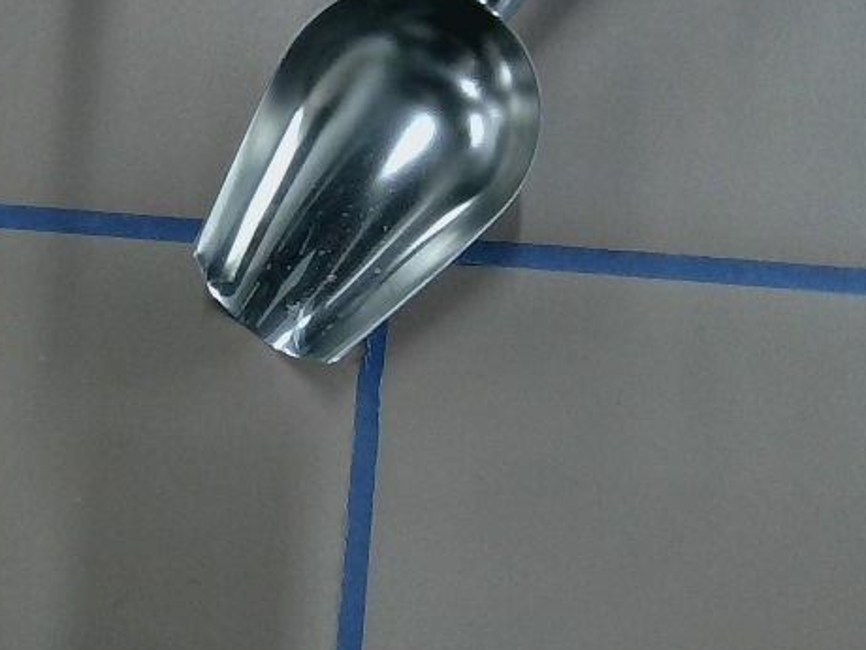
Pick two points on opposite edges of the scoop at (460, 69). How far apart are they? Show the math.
Actual size ≈ 8.2 cm
Edges: (331, 5), (538, 108)
Apparent size = √((538 − 331)² + (108 − 5)²) = 231 px
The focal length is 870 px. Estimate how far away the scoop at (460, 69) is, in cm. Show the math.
Depth = focal length × actual size ÷ apparent size = 870 × 8.2 ÷ 231 = 30.9 cm
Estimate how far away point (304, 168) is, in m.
0.327
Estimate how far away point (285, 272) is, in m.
0.334
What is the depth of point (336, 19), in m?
0.312
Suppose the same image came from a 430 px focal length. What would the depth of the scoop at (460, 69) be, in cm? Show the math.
Depth = focal length × actual size ÷ apparent size = 430 × 8.2 ÷ 231 = 15.3 cm
